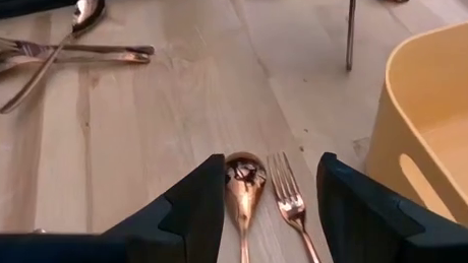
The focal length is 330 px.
Pointing the TCP at the fork at pixel (287, 182) means moving it in the image down.
Aligning the claw with the spoon at pixel (244, 179) in the gripper frame takes 1 centimetre left and 10 centimetres down.
To be in line with the fork at pixel (287, 182), the fingertips should slide 3 centimetres right.
Depth-wise, along the approach, the fork at pixel (287, 182) lies in front of the fingers by 15 centimetres.
The along-axis distance from the fingertips to the spoon at pixel (244, 179) works out to 15 centimetres.
